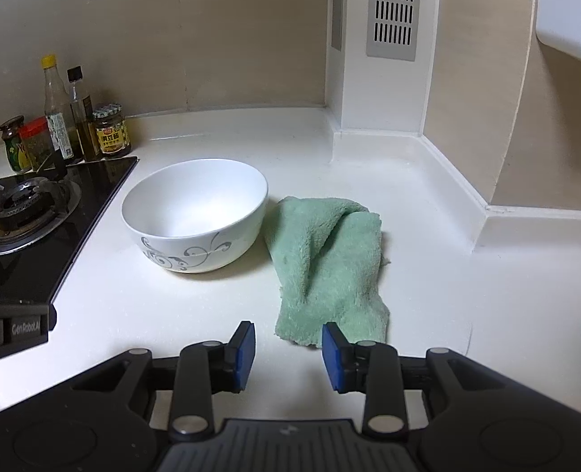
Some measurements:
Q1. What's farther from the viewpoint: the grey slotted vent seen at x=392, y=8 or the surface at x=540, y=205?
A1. The grey slotted vent seen at x=392, y=8

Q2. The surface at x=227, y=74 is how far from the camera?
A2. 59.7 cm

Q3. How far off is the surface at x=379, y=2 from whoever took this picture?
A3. 41.1 cm

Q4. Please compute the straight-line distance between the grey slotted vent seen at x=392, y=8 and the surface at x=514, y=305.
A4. 46.3 cm

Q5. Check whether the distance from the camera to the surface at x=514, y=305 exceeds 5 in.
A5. Yes

